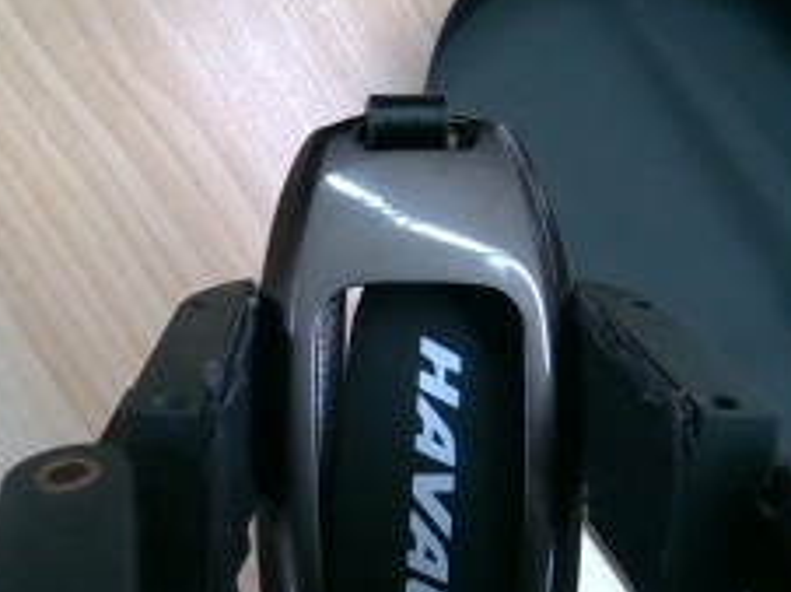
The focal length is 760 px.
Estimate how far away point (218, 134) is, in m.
0.233
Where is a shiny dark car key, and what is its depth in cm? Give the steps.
Pixel: (418, 523)
Endpoints: (264, 406), (554, 406)
Size in the image = 554 - 264 = 290 px
Real size ≈ 3.3 cm
Depth = focal length × real size / size in the image = 760 × 3.3 / 290 = 8.6 cm
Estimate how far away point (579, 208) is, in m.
0.233
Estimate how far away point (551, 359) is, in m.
0.086
